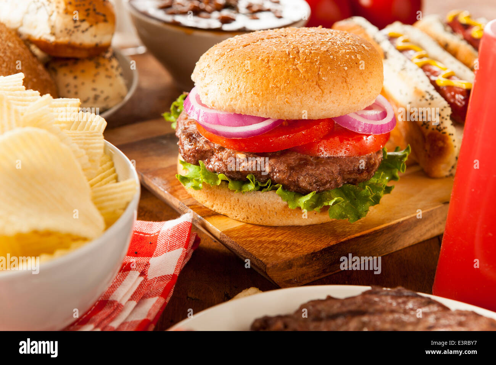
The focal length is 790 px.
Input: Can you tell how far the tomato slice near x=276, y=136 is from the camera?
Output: Approximately 40.8 centimeters
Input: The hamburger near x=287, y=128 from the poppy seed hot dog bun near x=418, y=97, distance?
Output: Approximately 11.8 centimeters
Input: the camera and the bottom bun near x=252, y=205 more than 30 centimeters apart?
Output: Yes
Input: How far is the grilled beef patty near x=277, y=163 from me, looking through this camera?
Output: Approximately 41.3 centimeters
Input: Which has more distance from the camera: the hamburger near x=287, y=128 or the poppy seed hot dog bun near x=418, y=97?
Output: The poppy seed hot dog bun
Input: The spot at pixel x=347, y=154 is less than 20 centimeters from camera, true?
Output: No
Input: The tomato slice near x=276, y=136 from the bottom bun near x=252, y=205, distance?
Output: Approximately 4.0 centimeters
